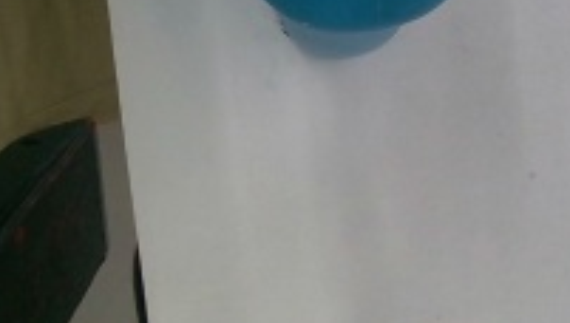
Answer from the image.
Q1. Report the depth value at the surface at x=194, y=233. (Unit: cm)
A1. 26.5 cm

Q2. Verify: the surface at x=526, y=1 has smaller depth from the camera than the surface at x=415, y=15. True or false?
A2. false

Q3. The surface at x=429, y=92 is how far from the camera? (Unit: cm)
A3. 25.1 cm

